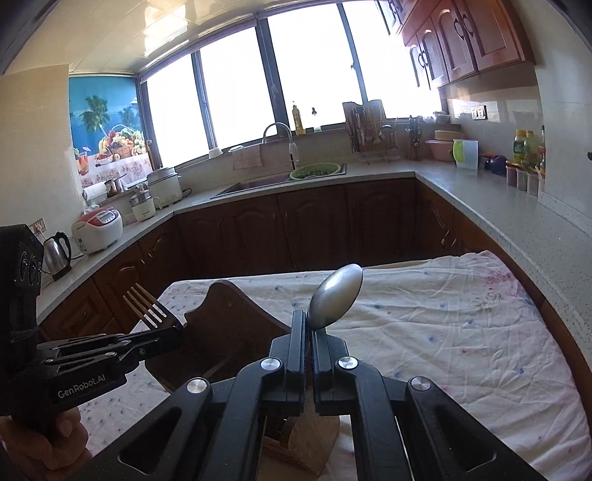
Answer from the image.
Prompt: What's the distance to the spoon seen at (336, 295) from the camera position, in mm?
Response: 107 millimetres

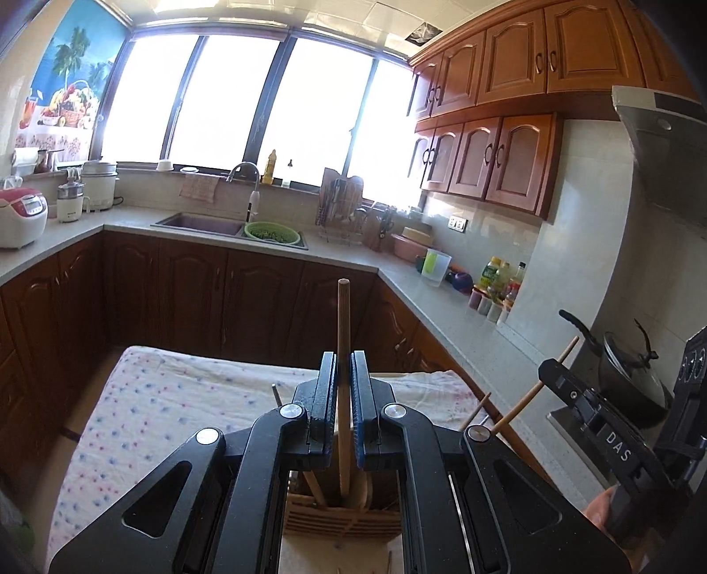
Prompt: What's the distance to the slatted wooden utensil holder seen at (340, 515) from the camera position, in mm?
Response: 192 millimetres

